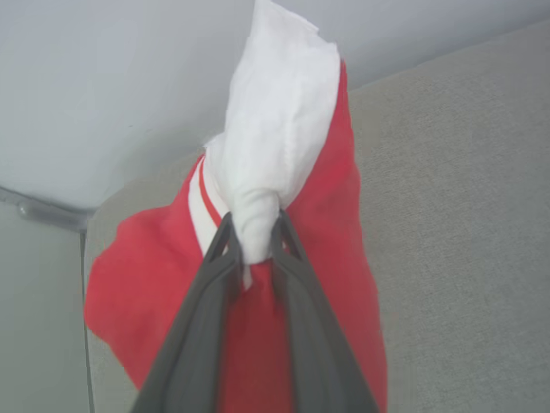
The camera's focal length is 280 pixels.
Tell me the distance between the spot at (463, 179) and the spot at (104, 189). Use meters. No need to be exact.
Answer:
~0.72 meters.
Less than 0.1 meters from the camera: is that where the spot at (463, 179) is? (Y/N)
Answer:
N.
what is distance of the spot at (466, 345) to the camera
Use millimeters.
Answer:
~265 millimeters.
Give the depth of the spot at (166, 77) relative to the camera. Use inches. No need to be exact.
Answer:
~17 inches.
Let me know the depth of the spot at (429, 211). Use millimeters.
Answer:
~308 millimeters.
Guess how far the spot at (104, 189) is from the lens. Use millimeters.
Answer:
~669 millimeters.
